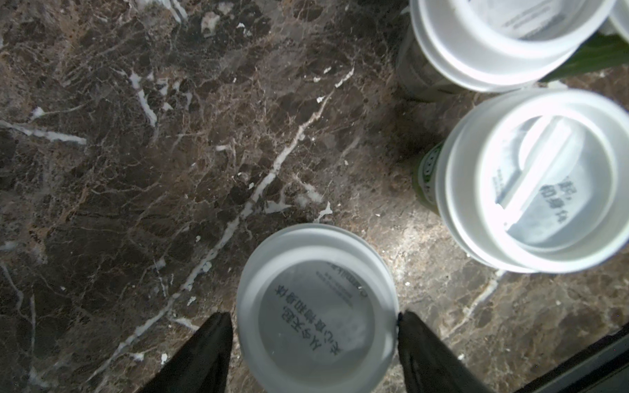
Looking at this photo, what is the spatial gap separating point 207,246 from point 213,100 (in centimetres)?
10.0

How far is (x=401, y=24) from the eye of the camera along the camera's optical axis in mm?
157

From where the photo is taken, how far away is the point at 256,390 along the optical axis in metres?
0.181

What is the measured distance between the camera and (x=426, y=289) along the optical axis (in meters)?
0.170

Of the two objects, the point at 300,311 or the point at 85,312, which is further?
the point at 85,312

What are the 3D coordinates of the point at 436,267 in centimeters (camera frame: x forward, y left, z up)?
(16.8, -8.8, -4.7)

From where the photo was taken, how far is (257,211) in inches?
6.71

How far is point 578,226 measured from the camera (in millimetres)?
92

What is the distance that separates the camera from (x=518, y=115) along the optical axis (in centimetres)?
8.4

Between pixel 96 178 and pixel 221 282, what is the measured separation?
11.8cm

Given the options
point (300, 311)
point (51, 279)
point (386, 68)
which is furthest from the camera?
point (51, 279)

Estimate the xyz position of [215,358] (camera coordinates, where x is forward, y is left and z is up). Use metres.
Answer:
(0.083, 0.034, -0.053)

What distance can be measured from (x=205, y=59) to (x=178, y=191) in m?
0.091

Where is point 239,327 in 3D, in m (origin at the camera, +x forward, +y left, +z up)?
(0.096, 0.031, -0.050)

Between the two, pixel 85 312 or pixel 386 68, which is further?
pixel 85 312

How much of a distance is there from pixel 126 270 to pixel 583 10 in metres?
0.283

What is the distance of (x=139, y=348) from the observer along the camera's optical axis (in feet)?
0.597

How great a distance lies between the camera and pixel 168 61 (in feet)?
0.540

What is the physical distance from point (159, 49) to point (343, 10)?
0.133 meters

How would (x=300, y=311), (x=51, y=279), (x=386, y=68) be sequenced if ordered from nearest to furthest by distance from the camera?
(x=300, y=311)
(x=386, y=68)
(x=51, y=279)

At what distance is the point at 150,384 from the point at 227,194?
120 millimetres

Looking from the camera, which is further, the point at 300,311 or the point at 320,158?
the point at 320,158

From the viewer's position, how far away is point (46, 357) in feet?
0.609
